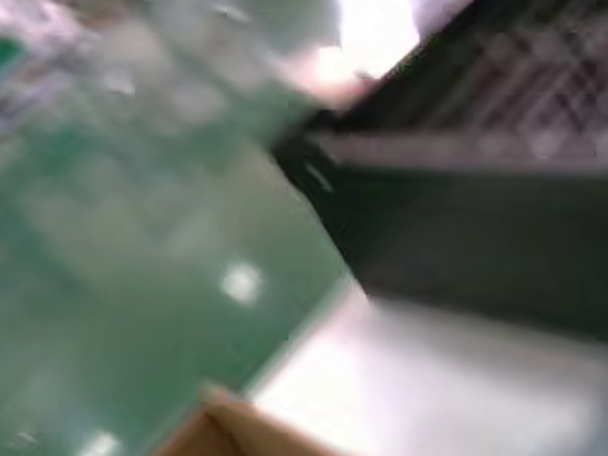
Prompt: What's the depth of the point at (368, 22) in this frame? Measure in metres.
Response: The camera is 3.649 metres from the point at (368, 22).

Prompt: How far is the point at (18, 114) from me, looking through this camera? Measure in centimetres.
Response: It's roughly 559.3 centimetres from the lens.

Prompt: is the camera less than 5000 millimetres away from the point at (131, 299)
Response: Yes

